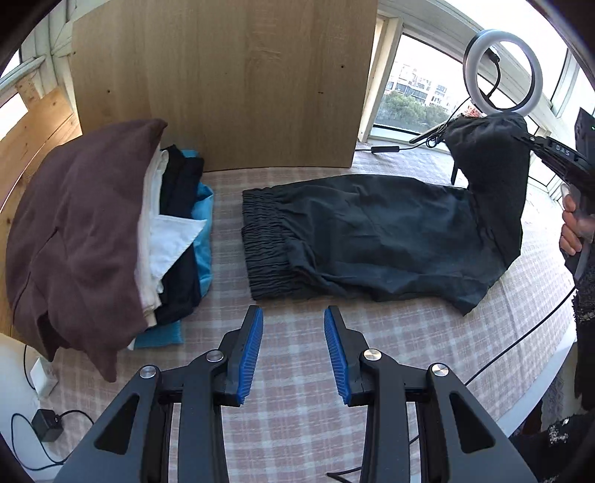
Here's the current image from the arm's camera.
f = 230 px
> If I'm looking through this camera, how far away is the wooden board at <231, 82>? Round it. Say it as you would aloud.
twenty-nine centimetres
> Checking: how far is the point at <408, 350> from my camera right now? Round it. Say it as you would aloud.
twenty-five centimetres
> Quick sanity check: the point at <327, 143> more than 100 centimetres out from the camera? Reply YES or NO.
NO
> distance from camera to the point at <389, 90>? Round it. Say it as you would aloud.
forty-six centimetres
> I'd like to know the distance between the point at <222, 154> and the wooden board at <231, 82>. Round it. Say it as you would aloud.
fourteen centimetres
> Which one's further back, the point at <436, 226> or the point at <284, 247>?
the point at <436, 226>
